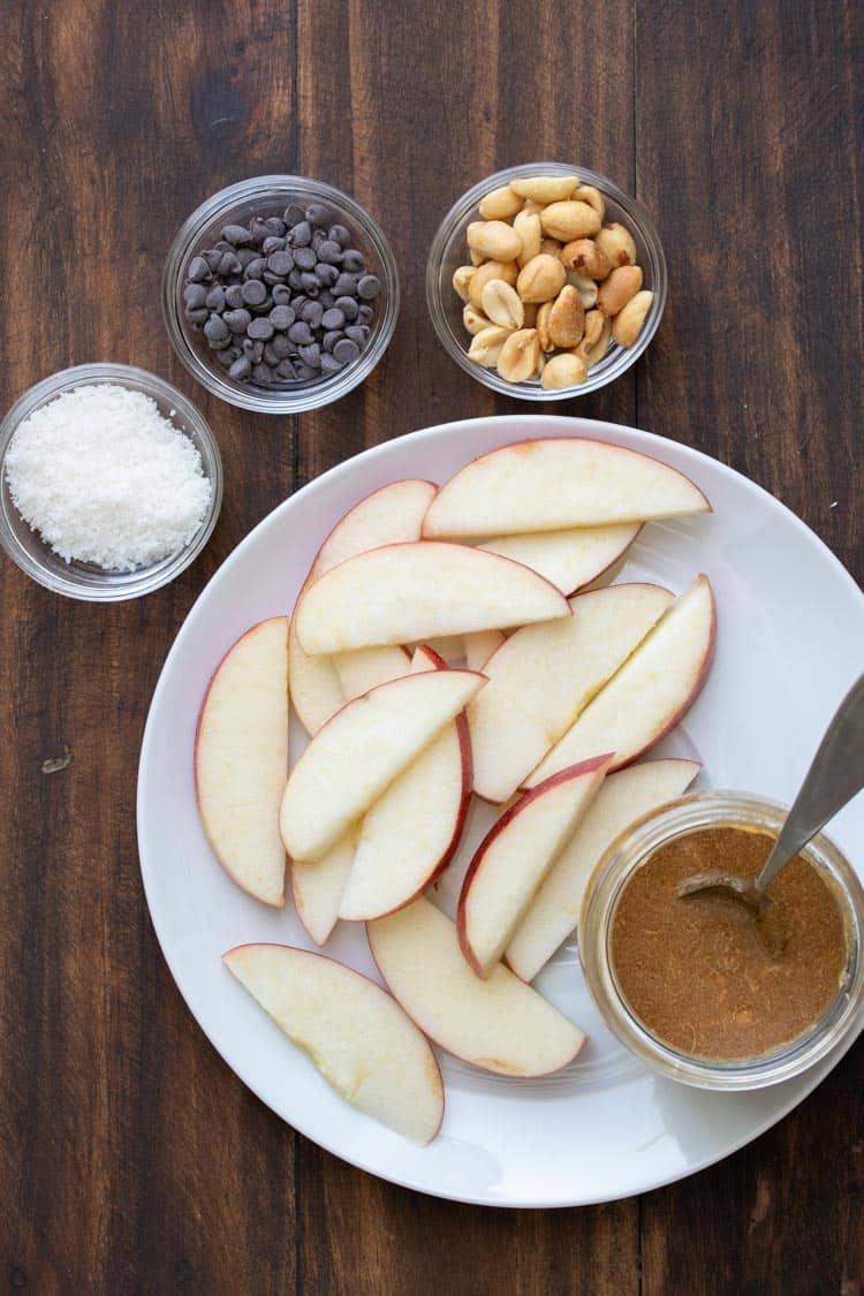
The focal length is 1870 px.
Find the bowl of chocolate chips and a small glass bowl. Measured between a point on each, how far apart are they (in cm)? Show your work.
Bowl of chocolate chips: at (279, 294), depth ≈ 51.0 cm
Small glass bowl: at (457, 256), depth ≈ 51.6 cm
Offset in the image plane ≈ 5.0 cm
Depth offset = 51.6 − 51.0 = 0.6 cm
Distance = √(offset in the image plane² + depth offset²) = √(5.0² + 0.6²) = 5.0 cm
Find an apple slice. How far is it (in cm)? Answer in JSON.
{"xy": [559, 489], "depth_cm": 49.6}
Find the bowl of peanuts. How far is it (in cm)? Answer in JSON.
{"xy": [545, 281], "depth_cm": 50.0}
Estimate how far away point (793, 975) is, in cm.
47.4
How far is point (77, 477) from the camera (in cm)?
50.5
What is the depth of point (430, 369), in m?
0.524
